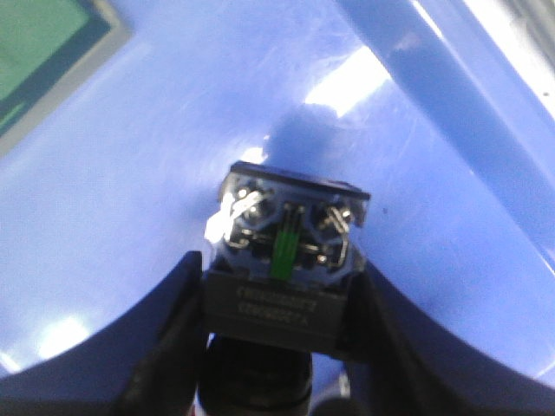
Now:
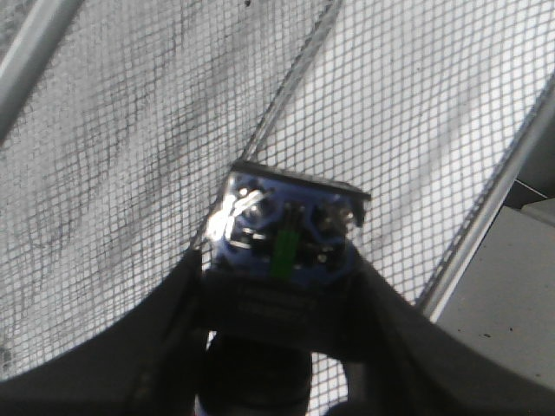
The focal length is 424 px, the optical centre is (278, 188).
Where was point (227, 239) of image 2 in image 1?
moved
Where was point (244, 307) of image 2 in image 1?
moved
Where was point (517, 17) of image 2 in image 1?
out of view
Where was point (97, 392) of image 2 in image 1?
on the gripper
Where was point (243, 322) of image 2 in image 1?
moved
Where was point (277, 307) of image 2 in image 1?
moved
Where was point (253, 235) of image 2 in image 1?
moved
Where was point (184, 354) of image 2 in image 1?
on the gripper
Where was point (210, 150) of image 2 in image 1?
out of view
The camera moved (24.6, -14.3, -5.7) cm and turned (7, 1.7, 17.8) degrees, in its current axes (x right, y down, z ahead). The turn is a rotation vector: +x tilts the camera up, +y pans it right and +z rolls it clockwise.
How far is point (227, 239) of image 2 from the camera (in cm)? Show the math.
In image 1: it moved, so can't triangulate
Estimated depth ≈ 10.9 cm
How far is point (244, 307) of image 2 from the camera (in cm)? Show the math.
In image 1: it moved, so can't triangulate
Estimated depth ≈ 10.9 cm
